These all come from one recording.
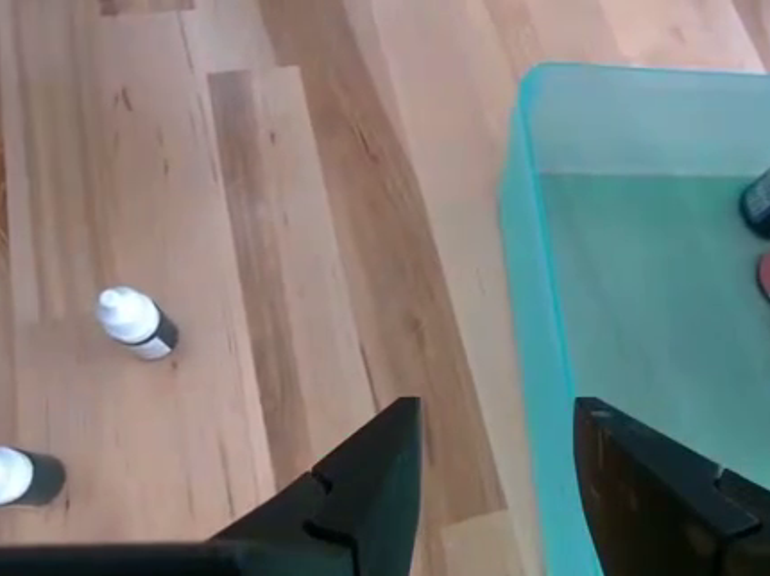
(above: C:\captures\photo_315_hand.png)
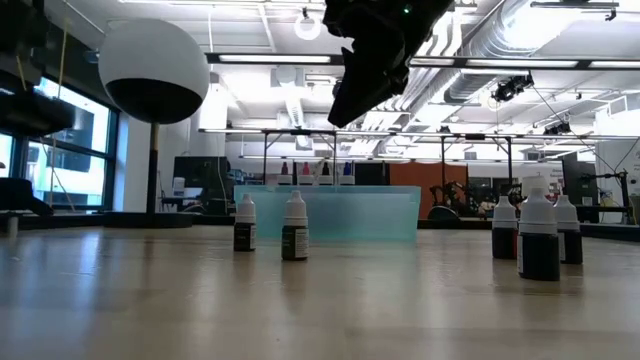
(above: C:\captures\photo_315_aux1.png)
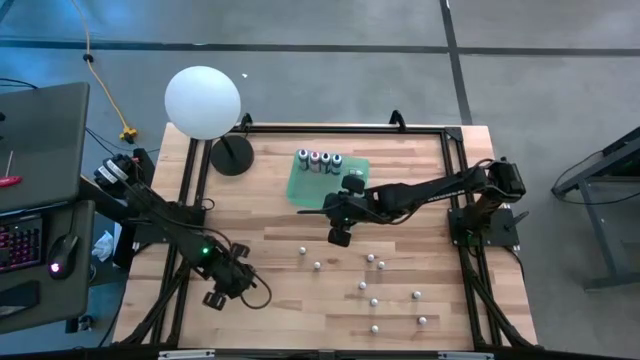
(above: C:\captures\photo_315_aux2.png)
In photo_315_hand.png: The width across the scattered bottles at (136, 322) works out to 20 millimeters.
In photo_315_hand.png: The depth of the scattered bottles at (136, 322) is 203 millimeters.
